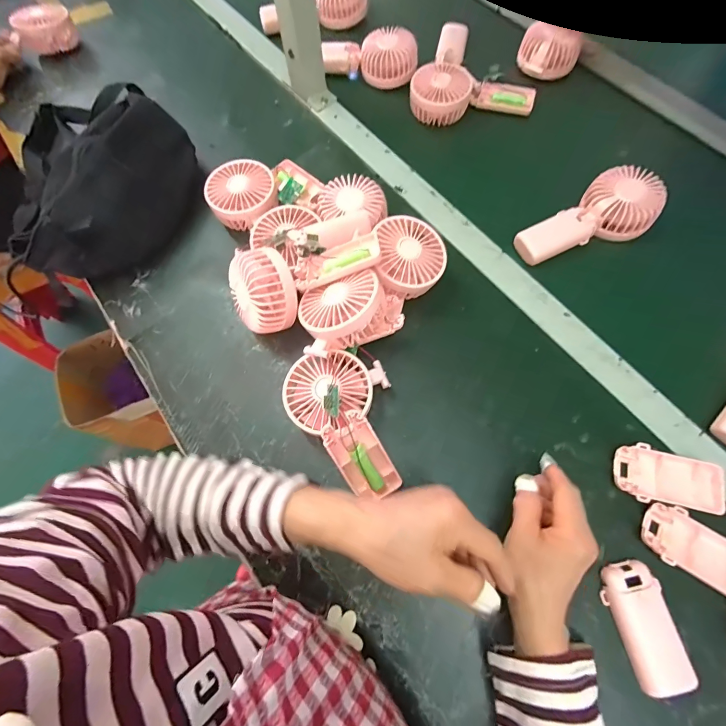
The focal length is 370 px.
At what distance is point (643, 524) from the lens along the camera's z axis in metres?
0.353

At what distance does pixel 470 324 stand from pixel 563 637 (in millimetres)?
294

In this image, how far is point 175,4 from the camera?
0.683 metres

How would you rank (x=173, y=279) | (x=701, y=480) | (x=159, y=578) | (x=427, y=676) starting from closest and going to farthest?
(x=427, y=676), (x=701, y=480), (x=173, y=279), (x=159, y=578)

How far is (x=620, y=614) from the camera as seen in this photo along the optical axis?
322mm

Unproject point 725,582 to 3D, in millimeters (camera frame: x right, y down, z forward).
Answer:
(325, 197, 330)

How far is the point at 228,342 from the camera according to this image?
1.431 ft

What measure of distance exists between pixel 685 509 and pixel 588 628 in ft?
0.470

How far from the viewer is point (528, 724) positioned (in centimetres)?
26.5

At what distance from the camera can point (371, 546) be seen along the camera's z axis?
0.240 m

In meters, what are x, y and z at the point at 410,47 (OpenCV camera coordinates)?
(0.073, -0.485, 0.566)

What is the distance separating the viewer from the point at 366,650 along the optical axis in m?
0.325

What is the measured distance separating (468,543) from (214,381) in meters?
0.313

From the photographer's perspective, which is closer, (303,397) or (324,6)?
(303,397)

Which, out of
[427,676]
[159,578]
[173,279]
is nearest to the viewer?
[427,676]

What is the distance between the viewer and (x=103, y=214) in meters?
0.432

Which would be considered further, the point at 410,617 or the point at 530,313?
the point at 530,313

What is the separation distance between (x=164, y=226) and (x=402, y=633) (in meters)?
0.530

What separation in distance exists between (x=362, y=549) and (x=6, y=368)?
2.006 meters

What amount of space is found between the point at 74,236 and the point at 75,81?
0.425 metres

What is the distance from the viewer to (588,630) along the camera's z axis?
33.0 centimetres

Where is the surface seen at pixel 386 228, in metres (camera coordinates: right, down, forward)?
(0.026, -0.146, 0.402)

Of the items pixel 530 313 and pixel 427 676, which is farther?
pixel 530 313
